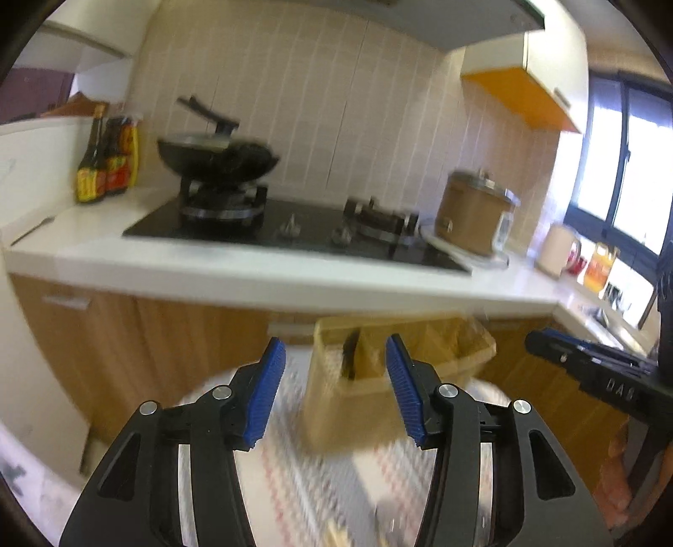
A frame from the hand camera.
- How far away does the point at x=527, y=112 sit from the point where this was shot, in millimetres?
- 747 mm
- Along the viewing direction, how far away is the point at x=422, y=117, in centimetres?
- 80.4 cm
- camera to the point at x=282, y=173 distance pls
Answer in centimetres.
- 81.1 cm
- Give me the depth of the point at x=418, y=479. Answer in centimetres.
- 21.8 cm
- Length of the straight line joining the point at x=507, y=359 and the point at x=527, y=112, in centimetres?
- 106.9 cm
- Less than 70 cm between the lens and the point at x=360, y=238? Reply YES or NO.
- YES
